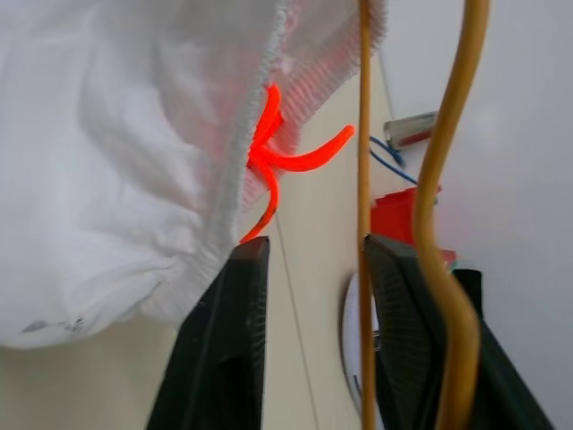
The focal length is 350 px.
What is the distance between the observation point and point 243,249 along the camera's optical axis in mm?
84

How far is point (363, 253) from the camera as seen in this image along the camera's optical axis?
10.0 cm

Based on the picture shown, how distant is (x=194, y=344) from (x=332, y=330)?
34.1 centimetres

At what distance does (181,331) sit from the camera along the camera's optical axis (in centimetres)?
6.4

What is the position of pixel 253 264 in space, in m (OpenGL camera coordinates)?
(-0.006, -0.011, -0.075)

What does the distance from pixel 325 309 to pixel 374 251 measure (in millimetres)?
301

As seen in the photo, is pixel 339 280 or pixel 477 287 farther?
pixel 477 287

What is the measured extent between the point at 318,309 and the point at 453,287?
0.31m

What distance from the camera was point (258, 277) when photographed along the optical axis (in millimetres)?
72

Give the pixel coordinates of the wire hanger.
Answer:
[431,181]

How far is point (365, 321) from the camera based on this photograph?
10.0 cm

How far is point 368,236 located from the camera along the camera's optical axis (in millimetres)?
96

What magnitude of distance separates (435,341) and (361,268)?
1.71 inches

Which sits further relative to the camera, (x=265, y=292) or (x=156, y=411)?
(x=265, y=292)

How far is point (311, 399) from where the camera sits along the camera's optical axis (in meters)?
0.33

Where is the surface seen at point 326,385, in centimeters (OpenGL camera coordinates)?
(4.2, -17.2, -35.1)

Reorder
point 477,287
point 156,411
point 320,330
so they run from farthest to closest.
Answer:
point 477,287 → point 320,330 → point 156,411

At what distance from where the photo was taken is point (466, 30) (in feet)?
0.17
